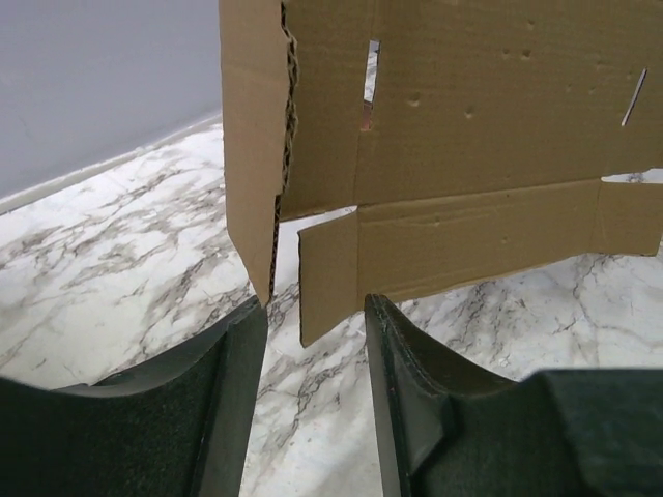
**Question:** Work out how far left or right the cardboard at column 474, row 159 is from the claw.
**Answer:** right: 7.0 centimetres

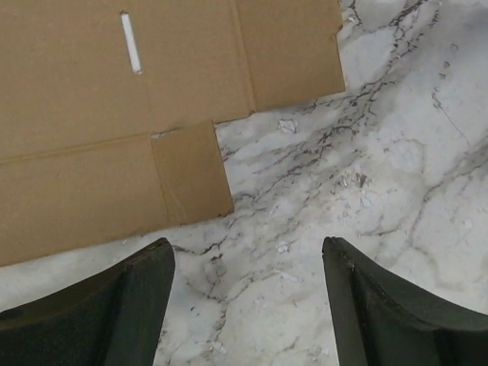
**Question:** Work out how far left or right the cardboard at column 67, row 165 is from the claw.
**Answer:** left: 9.1 centimetres

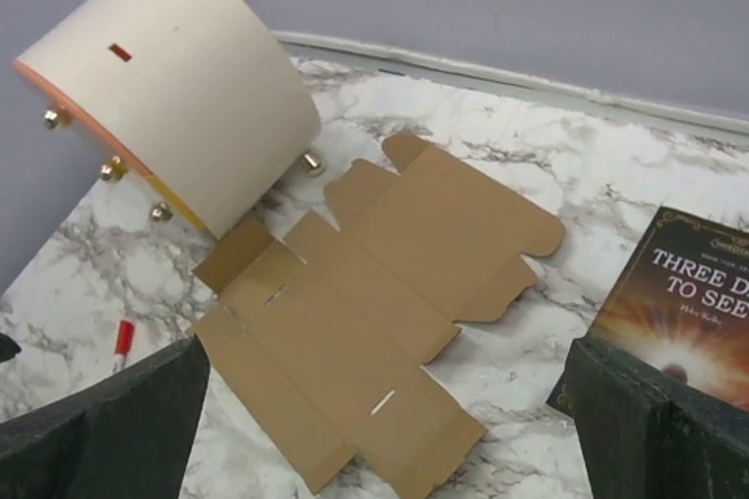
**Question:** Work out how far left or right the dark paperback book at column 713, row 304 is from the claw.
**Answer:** right: 24.8 centimetres

